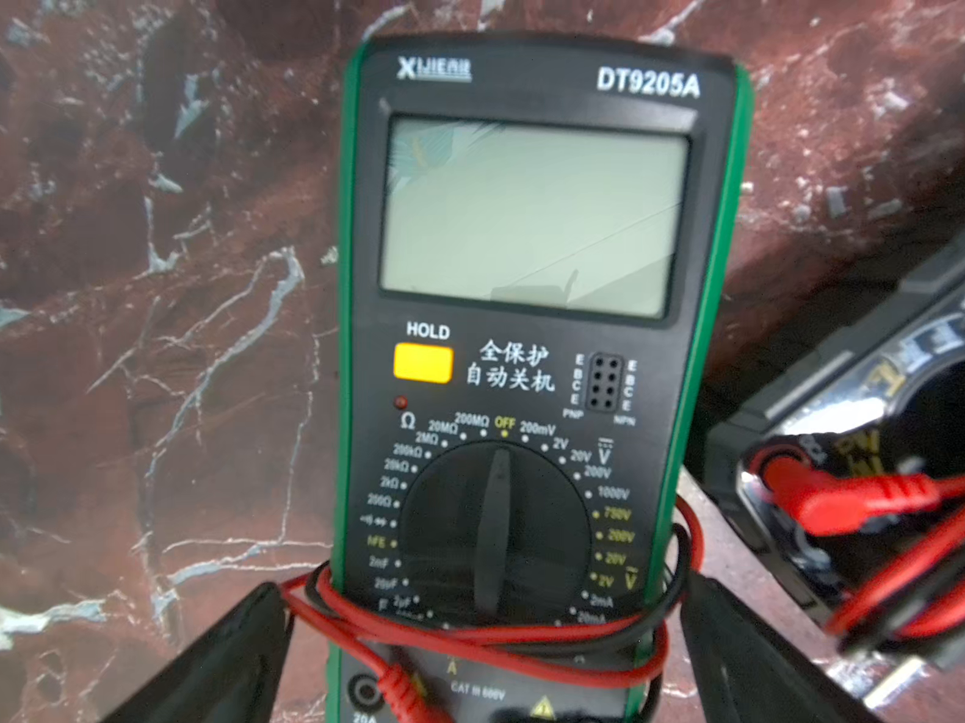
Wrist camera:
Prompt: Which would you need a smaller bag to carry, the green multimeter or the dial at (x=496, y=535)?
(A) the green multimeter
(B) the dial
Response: (B)

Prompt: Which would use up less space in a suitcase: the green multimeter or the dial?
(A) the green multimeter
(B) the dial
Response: (B)

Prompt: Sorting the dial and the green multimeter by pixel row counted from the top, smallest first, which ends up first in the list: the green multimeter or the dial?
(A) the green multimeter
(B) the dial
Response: (A)

